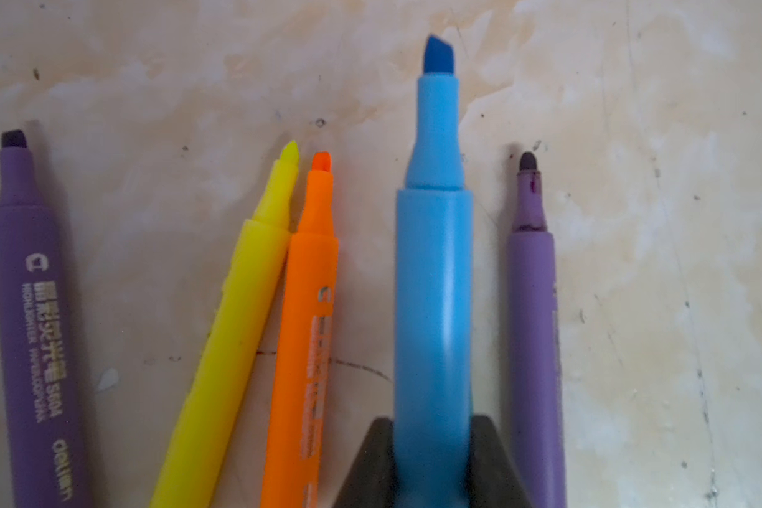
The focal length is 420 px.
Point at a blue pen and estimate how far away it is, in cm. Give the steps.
Pixel: (431, 431)
Endpoints: (395, 308), (469, 309)
Span in pixels = √((469 - 395)² + (309 - 308)²) = 74 px
True span ≈ 1.3 cm
Depth = focal length · true span / span in pixels = 420 · 1.3 / 74 = 7.4 cm
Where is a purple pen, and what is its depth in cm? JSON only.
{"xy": [50, 460], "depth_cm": 11.4}
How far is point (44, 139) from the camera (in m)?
0.141
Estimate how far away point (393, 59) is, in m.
0.152
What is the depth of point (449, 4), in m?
0.156
